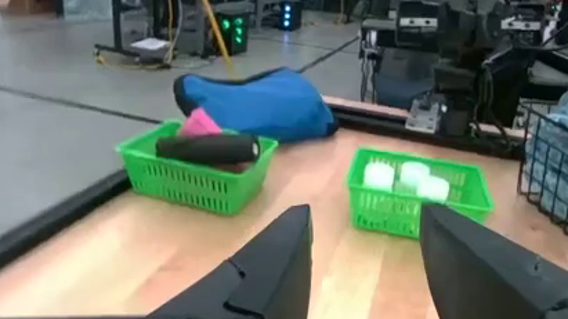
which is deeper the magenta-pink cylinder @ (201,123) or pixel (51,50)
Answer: pixel (51,50)
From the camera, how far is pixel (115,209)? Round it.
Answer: 50 cm
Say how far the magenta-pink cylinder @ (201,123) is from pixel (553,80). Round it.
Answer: 91 cm
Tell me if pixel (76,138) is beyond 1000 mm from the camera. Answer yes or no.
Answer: yes
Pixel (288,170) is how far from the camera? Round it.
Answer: 62 cm
